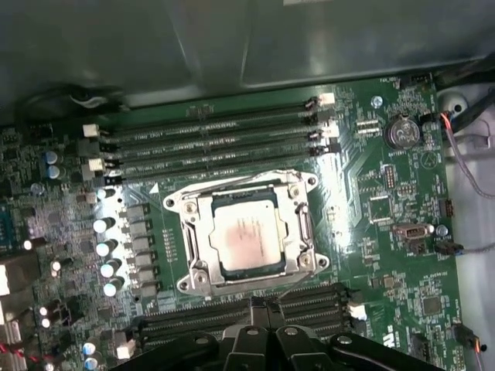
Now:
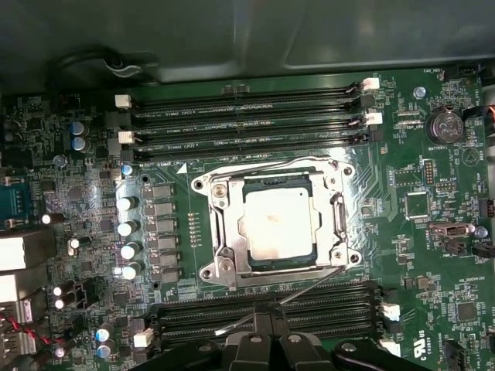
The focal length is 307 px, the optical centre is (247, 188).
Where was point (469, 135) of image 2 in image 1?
[427, 139]
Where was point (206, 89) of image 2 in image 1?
[171, 111]
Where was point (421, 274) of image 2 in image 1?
[387, 274]
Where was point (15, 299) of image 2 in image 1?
[2, 322]
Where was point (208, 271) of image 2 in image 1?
[185, 283]
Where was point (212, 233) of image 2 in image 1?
[186, 248]
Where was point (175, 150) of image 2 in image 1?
[146, 171]
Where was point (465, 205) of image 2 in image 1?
[426, 205]
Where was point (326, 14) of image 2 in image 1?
[268, 45]
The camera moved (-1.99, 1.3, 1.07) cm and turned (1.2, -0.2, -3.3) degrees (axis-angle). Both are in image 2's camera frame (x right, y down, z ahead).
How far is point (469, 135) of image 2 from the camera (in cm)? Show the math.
Match in image 1: (427, 139)
Lens distortion: small
Without the rotation = (427, 139) rotated by (-1.2, 0.2, 3.3) degrees = (430, 156)
Disparity in x = 430 - 469 = -39 px
Pixels from centre = 430 - 247 = 183 px
Depth = (focal length * move right - pixels from centre * move ahead) / disparity = (307 * (-1.99) - 183 * 1.07) / (-39) = (-610.93 - 195.81) / (-39) = -806.74 / (-39) = 20.7 cm
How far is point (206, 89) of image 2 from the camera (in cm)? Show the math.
Match in image 1: (171, 111)
Lens distortion: small
Without the rotation = (171, 111) rotated by (-1.2, 0.2, 3.3) degrees = (177, 114)
Disparity in x = 177 - 206 = -29 px
Pixels from centre = 177 - 247 = -70 px
Depth = (focal length * move right - pixels from centre * move ahead) / disparity = (307 * (-1.99) - (-70) * 1.07) / (-29) = (-610.93 - (-74.9)) / (-29) = -536.03 / (-29) = 18.5 cm
